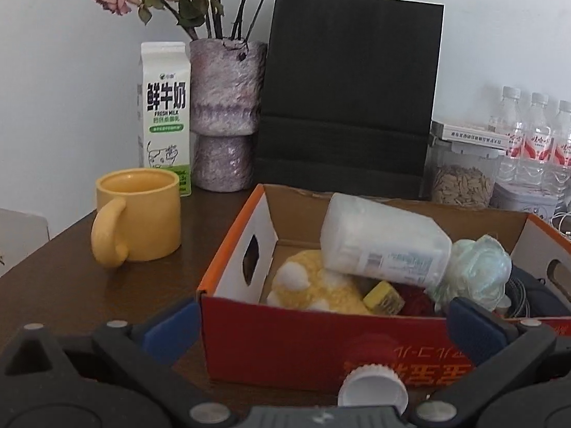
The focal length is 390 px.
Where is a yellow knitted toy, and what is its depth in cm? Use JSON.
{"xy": [301, 285], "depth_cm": 25.8}
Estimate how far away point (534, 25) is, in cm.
58.3
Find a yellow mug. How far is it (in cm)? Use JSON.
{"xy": [138, 201], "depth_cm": 34.5}
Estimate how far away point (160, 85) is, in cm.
49.1
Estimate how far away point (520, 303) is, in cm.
27.7
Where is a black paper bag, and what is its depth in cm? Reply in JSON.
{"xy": [350, 63], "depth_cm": 53.4}
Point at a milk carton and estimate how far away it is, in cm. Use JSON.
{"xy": [166, 68], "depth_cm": 49.0}
